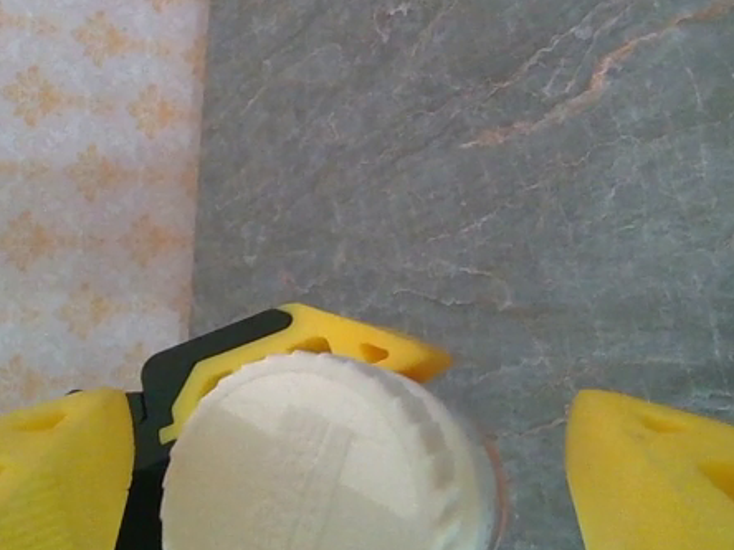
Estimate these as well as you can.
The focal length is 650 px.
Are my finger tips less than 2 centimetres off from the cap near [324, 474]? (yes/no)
Yes

